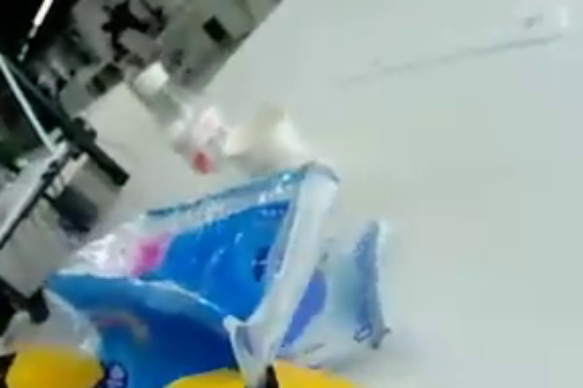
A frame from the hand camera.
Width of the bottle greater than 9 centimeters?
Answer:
no
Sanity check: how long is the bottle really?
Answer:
11.2 centimeters
